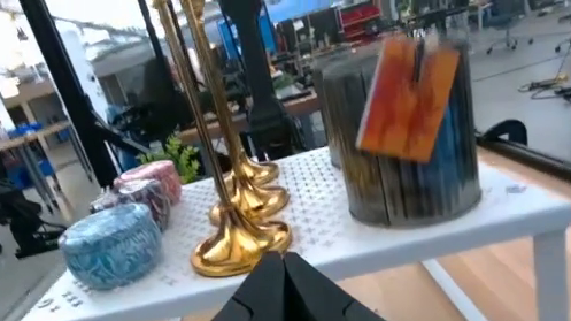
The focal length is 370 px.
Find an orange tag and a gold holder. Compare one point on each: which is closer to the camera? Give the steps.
Orange tag: at (407, 101), depth ~ 16.8 cm
Gold holder: at (225, 257), depth ~ 22.1 cm
Compare the depths: 16.8 < 22.1
Closer to the camera: orange tag
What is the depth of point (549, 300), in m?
0.206
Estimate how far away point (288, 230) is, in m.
0.235
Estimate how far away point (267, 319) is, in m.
0.067
